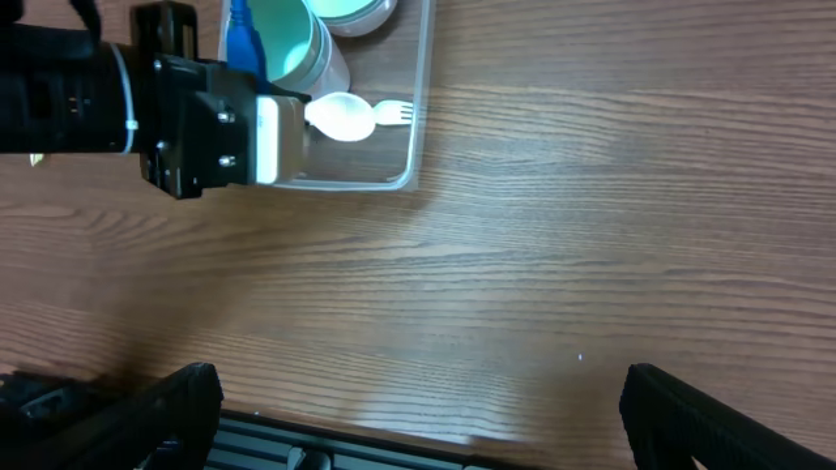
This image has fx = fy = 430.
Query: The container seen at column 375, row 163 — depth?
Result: Approximately 44.4 centimeters
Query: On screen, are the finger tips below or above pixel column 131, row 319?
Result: Below
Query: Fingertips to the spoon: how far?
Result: Approximately 24.7 centimeters
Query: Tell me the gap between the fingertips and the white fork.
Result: Approximately 36.7 centimeters
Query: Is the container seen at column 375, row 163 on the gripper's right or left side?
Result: Left
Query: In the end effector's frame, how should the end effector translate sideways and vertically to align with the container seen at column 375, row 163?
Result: Left by 4.3 centimeters, down by 4.7 centimeters
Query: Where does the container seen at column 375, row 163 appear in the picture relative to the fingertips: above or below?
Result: Above
